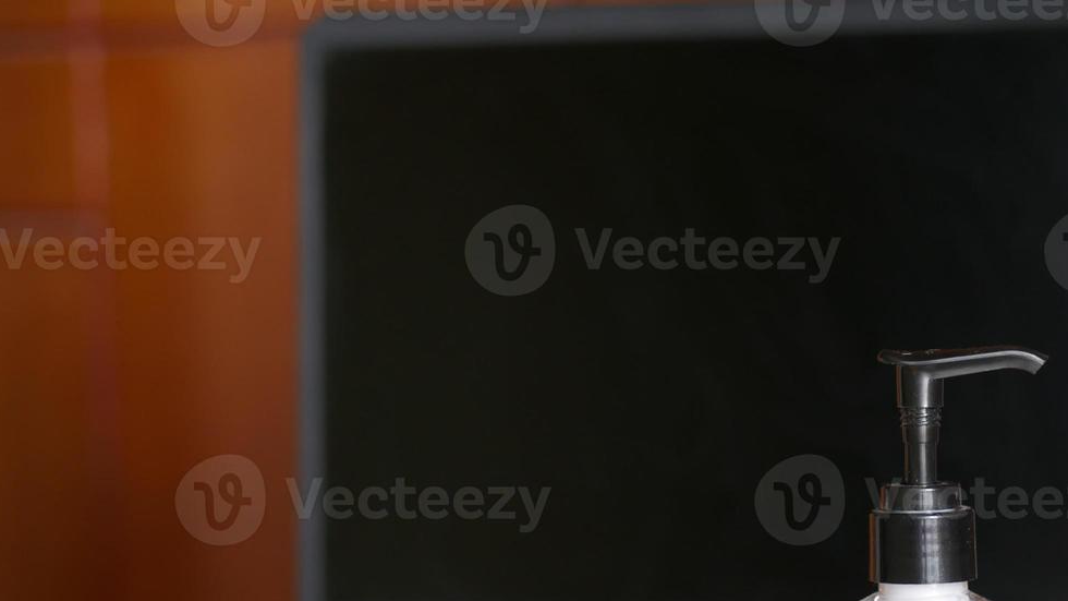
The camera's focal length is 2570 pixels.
Is pixel (x=378, y=597) at a shallower depth than the black pump dispenser?
[A] Yes
[B] No
[B]
Pixel (x=176, y=266): how much farther than pixel (x=510, y=62)?
[A] 14.9 centimetres
[B] 23.0 centimetres
[C] 6.3 centimetres
[D] 9.7 centimetres
[B]
how far the black laptop screen @ (x=808, y=297) from the black pump dispenser @ (x=920, y=497)
[A] 6.4 centimetres
[B] 13.9 centimetres
[C] 29.9 centimetres
[C]
